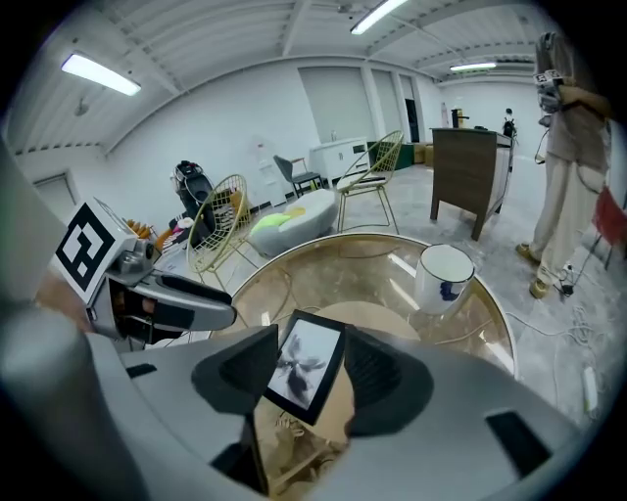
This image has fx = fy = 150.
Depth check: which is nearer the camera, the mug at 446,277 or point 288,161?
The mug at 446,277.
